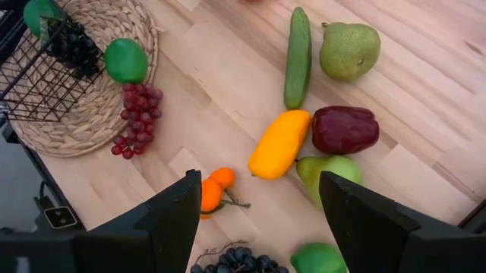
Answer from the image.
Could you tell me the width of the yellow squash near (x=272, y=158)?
about 2.1 in

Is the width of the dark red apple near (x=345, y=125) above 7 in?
no

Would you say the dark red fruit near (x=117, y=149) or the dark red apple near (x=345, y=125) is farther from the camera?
the dark red fruit

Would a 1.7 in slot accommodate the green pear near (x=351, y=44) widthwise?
no

